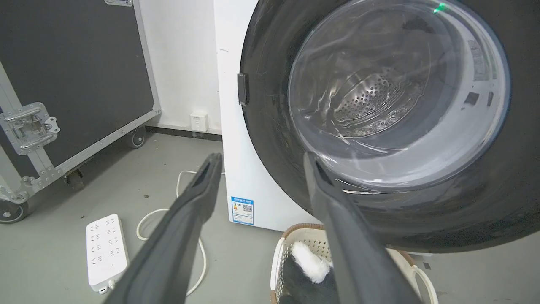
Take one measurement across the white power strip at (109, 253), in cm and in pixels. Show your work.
Actual span ≈ 11.4 cm
Opposite edges: (86, 255), (126, 252)
Span in the image = √((126 − 86)² + (255 − 252)²) = 40 px
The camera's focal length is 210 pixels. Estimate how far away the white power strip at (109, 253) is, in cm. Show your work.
Depth = focal length × actual span ÷ span in the image = 210 × 11.4 ÷ 40 = 59.9 cm
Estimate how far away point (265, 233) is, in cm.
66.2
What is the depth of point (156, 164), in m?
0.99
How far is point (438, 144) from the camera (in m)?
0.43
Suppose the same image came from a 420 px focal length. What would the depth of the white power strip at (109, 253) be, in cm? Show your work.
Depth = focal length × actual span ÷ span in the image = 420 × 11.4 ÷ 40 = 119.7 cm
